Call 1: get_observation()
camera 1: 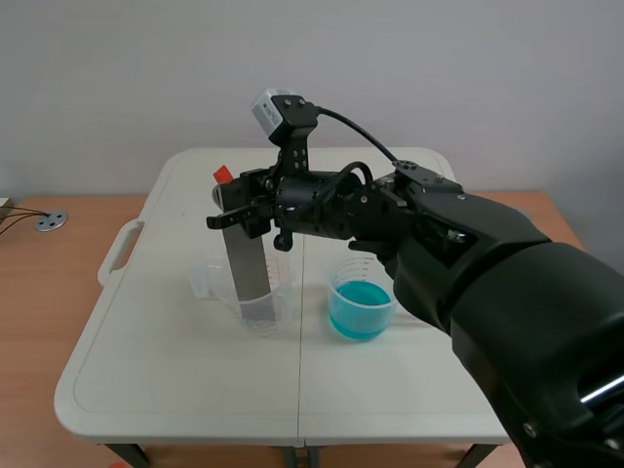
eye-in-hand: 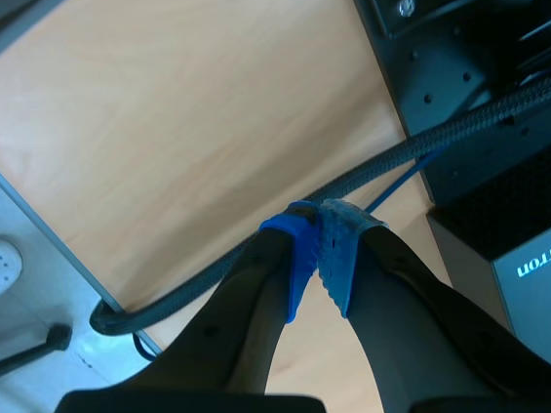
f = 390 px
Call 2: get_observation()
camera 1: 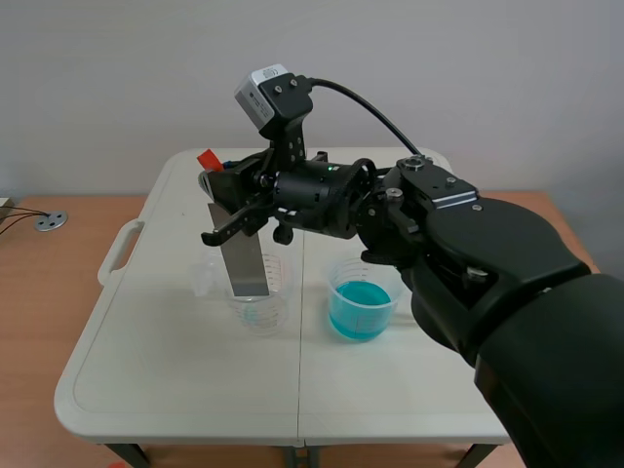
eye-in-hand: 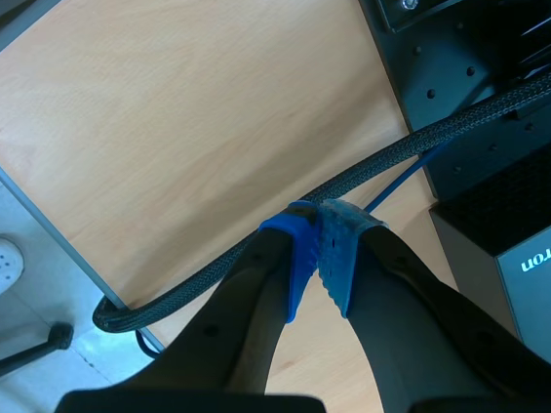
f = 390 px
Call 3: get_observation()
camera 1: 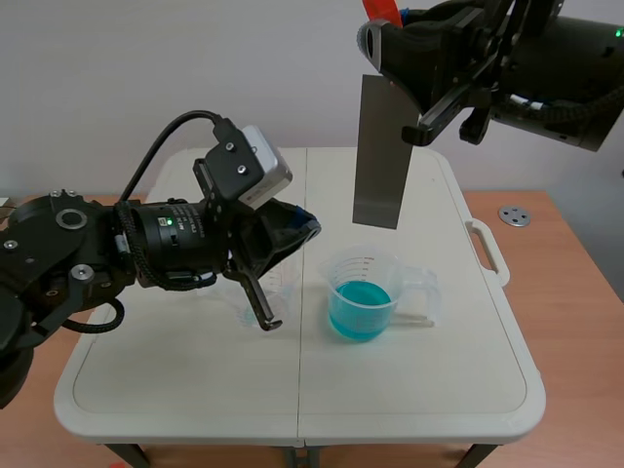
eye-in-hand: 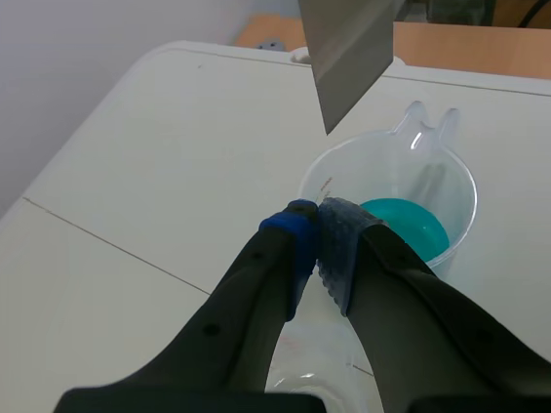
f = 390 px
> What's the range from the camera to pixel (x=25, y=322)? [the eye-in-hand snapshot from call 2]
108.2 centimeters
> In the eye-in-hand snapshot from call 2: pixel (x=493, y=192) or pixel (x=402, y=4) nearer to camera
pixel (x=402, y=4)
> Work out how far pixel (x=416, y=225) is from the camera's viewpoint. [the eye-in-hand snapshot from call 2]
29.6 centimeters
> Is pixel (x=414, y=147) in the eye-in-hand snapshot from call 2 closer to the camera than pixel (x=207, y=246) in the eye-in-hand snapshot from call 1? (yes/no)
yes
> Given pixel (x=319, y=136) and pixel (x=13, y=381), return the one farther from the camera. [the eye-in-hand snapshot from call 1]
pixel (x=13, y=381)
